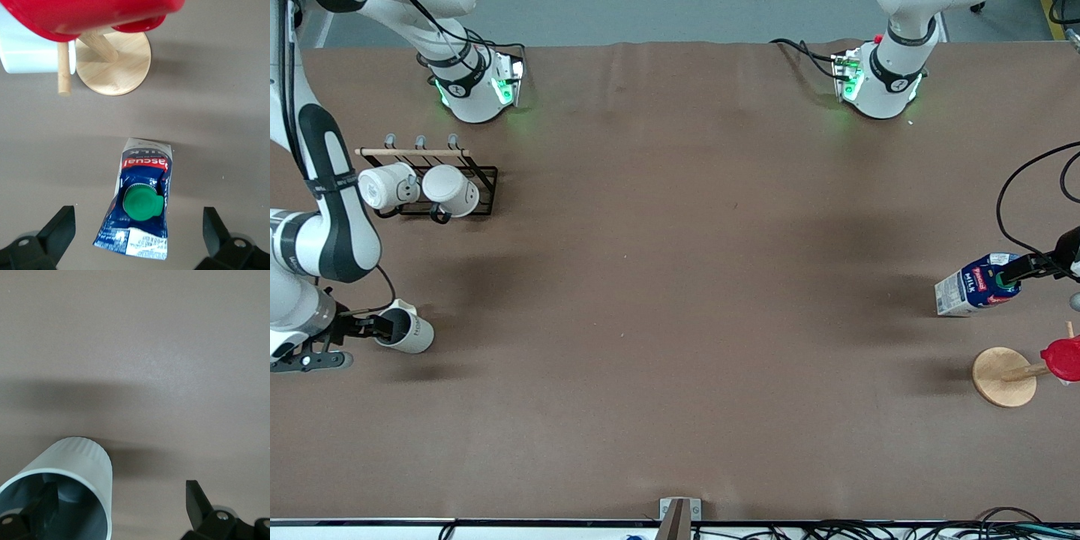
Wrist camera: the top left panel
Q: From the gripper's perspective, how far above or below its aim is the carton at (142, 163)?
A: Up by 32 millimetres
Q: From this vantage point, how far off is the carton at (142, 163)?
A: 216 millimetres
